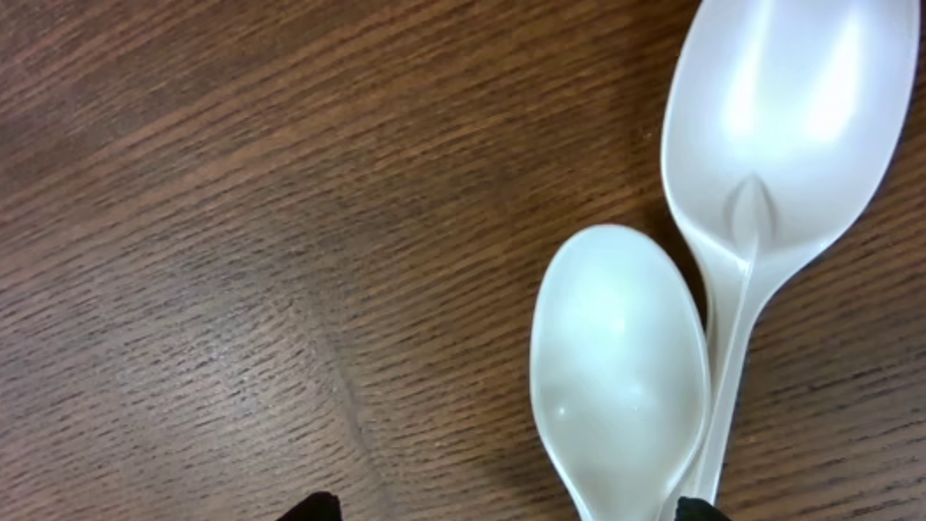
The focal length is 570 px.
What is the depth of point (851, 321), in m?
0.107
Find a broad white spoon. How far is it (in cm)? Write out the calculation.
Position in the image: (619, 349)
Edge pixels: (541, 433), (702, 423)
Span in the image = sqrt((702 - 541)**2 + (433 - 423)**2) = 161 px
Actual span ~ 3.0 cm
Distance from the camera = focal length * actual span / span in the image = 570 * 3.0 / 161 = 10.6 cm
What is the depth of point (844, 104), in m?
0.097
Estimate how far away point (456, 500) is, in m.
0.123
